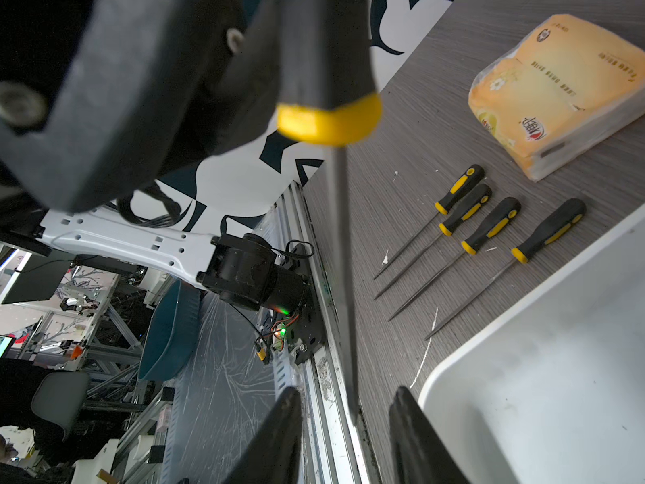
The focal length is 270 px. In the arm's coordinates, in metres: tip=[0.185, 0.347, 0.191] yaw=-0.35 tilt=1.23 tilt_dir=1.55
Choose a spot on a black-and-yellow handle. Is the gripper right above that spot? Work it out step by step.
Black-and-yellow handle: pixel (570, 212)
Where the gripper would land: (351, 398)
Error right in the picture: about 0.091 m
Error up in the picture: about 0.130 m
Picture right, in the arm's axes = (cos(yaw), sin(yaw)) = (cos(-0.35), sin(-0.35)) = (0.939, -0.343)
Picture up, in the arm's axes = (-sin(yaw), cos(yaw)) = (0.343, 0.939)
Move = error right * picture right + error up * picture up = 0.091 * (0.939, -0.343) + 0.130 * (0.343, 0.939) = (0.130, 0.091) m
Goal = tip + move = (0.185, 0.347) + (0.130, 0.091) = (0.315, 0.438) m
Distance to move = sqrt(0.130^2 + 0.091^2) = 0.159 m
Lined up (within 0.02 m)? 0.159 >= 0.02, so no
